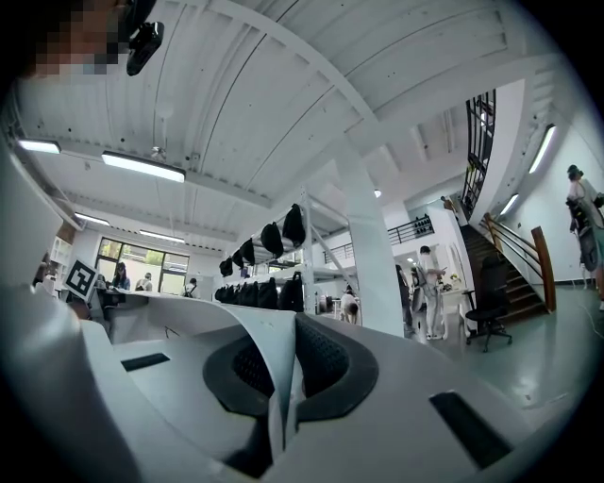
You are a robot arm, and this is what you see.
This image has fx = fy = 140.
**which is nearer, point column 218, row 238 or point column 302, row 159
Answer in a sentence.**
It looks like point column 302, row 159 is nearer.

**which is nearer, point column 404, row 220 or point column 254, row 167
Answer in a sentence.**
It looks like point column 254, row 167 is nearer.

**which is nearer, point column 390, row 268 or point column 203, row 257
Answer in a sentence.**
It looks like point column 390, row 268 is nearer.

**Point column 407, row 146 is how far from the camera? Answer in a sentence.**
I'd estimate 3.76 meters.

